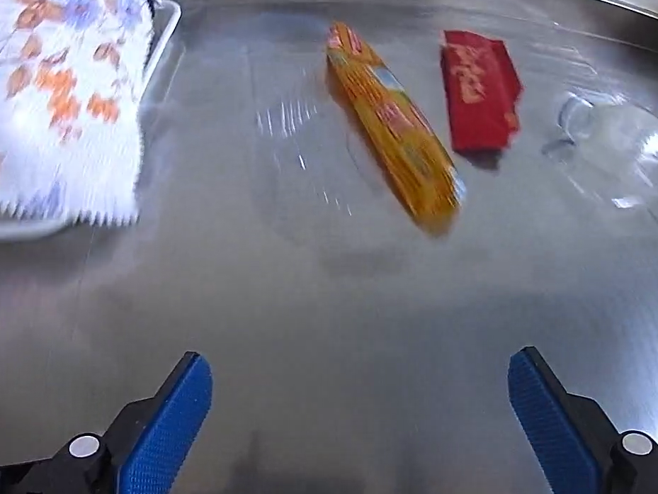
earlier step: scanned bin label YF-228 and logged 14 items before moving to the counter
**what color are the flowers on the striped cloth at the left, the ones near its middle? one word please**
orange, though the cloth is floral, not striped

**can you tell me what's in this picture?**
a gripper with blue pads is over a shiny metal surface with a long orange-yellow packet, a small red packet, a clear plastic item and a floral cloth on something white.

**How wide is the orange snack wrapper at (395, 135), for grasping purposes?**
3.8 cm

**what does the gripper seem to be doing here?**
probably picking up or sorting packets

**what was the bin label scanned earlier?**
it was YF-228

